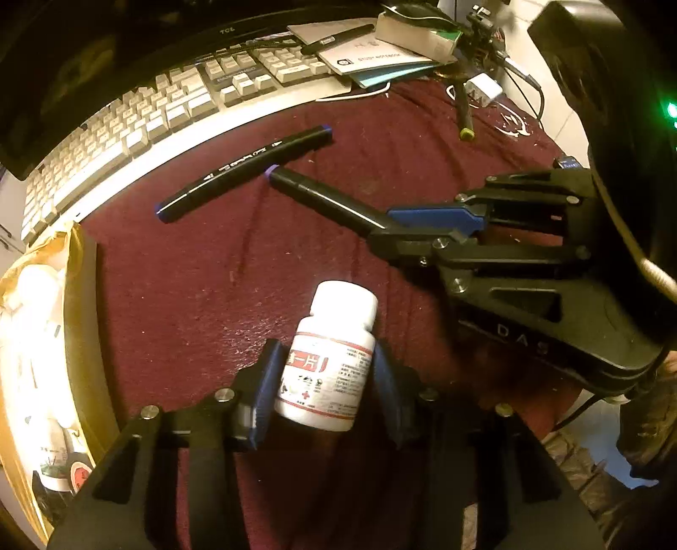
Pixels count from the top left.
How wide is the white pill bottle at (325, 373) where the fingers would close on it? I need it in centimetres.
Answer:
I'd say 3.2 cm.
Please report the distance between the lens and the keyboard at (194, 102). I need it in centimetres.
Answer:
I'd say 18.5 cm.
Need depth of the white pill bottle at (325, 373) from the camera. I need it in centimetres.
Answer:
Close to 9.0 cm.
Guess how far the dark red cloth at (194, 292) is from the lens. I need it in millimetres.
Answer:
Looks like 140 mm.
